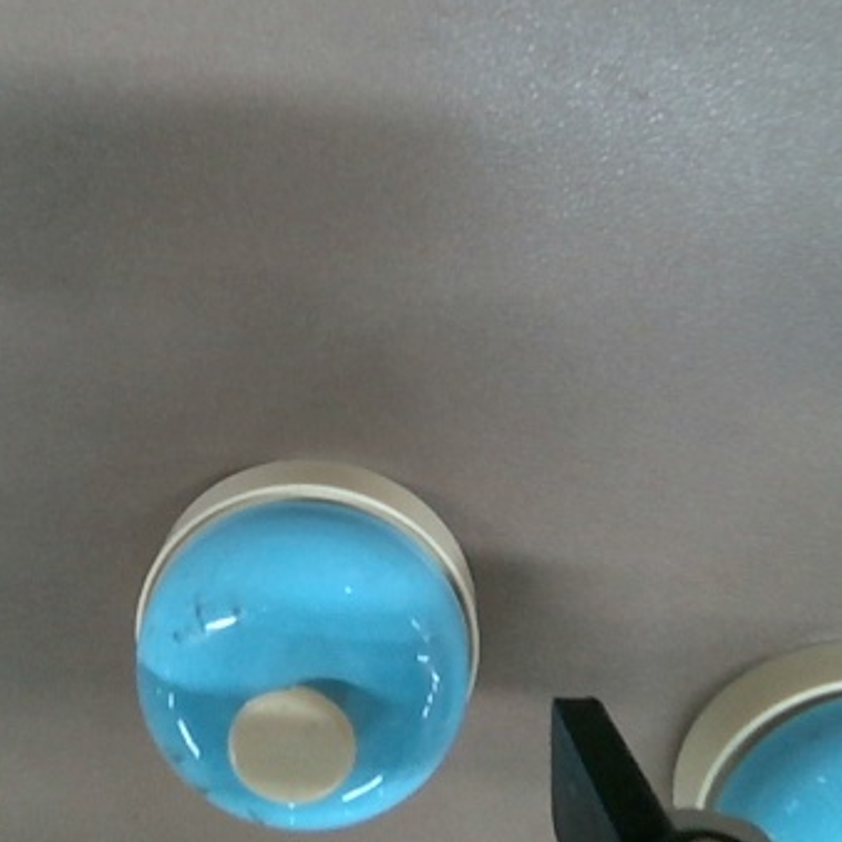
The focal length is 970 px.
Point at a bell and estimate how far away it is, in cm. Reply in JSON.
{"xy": [304, 676], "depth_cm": 15.0}
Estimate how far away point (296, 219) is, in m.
0.17
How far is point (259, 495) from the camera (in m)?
0.17
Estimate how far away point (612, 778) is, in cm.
12.3
